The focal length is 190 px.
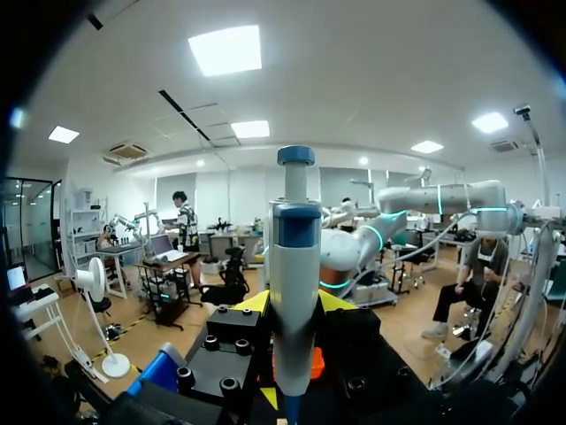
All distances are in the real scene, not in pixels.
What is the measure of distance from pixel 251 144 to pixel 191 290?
298.3 centimetres

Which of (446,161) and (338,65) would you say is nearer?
(338,65)

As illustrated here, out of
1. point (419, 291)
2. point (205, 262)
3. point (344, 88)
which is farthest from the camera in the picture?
point (205, 262)

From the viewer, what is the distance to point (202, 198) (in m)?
4.987

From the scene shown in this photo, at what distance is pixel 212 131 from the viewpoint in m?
2.723

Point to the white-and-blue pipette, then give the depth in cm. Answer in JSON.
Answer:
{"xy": [295, 257], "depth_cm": 8.4}

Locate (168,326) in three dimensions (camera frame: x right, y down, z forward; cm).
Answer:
(-139.2, 117.6, 152.9)

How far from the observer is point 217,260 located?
376.1 cm

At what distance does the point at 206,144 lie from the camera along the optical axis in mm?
3275

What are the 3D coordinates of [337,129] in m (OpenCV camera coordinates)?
(0.801, -1.629, 2.982)

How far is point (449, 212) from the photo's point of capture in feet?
1.512

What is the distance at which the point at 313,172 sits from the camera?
529.0 centimetres

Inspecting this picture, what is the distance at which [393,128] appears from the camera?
2.683 metres

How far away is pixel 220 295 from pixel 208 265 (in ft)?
6.500

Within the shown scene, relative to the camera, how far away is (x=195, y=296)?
2.410 m

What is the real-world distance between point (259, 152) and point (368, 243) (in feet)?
12.486

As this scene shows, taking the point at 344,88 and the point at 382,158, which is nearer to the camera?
the point at 344,88

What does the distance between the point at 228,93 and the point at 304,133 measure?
1.757m
